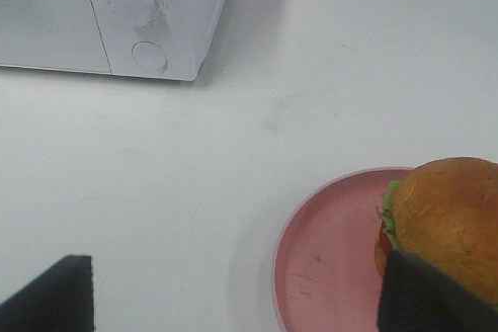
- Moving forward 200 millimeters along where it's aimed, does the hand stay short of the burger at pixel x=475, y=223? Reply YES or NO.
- NO.
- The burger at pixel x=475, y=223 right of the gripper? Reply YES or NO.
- YES.
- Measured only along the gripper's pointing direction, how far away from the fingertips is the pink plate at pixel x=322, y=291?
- 220 millimeters.
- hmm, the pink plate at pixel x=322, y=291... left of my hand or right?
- Right.
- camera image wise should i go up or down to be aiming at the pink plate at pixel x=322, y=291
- Down.
